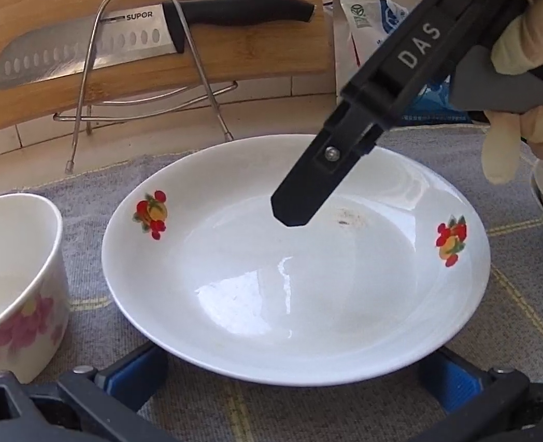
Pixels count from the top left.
> how far is it the spot at (203, 220) to the spot at (117, 350)
(in m)
Approx. 0.090 m.
> Tell me whether the spot at (465, 73) is closer to the camera than the spot at (403, 386). (Y/N)
N.
> Looking at this photo, would you say the spot at (2, 299) is nearer to the camera than the spot at (122, 441)? (Y/N)
N.
> So how far away from us is the spot at (203, 220) in this picture, in m?
Approx. 0.217 m.
